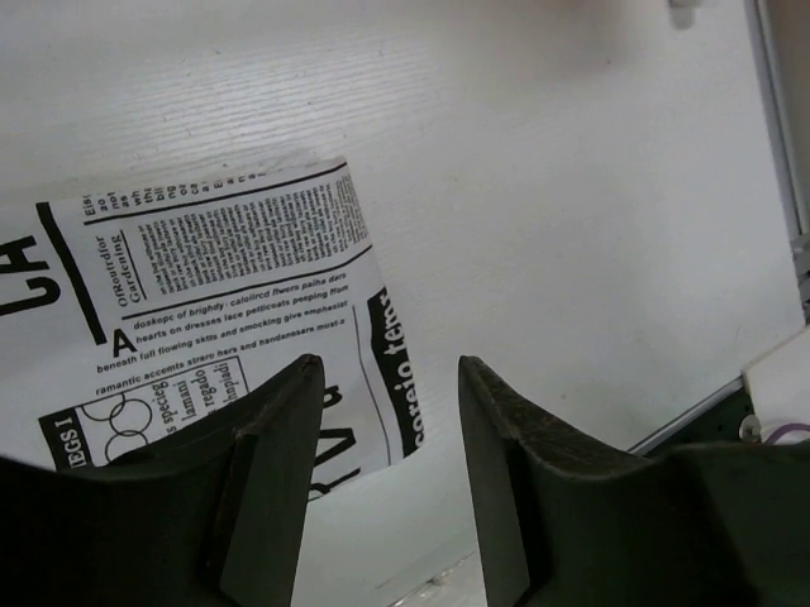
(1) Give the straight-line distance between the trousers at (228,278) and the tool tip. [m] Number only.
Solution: 0.152
